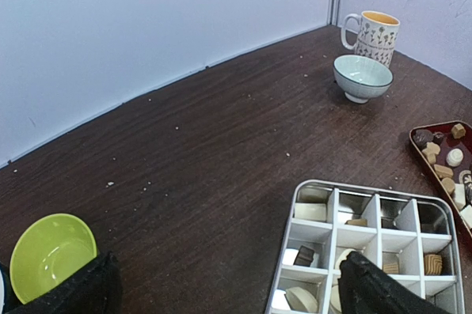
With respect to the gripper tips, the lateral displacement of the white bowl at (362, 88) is 8 inches to the right.
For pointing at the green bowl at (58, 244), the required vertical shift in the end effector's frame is down.
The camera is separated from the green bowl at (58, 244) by 10 inches.
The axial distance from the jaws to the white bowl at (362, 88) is 13 inches.
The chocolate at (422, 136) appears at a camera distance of 13 inches.
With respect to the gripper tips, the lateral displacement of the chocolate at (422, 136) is 12 inches to the right.
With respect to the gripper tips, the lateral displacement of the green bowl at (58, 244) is 8 inches to the left.
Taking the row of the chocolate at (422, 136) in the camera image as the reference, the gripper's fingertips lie below it.
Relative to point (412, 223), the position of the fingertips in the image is lower.
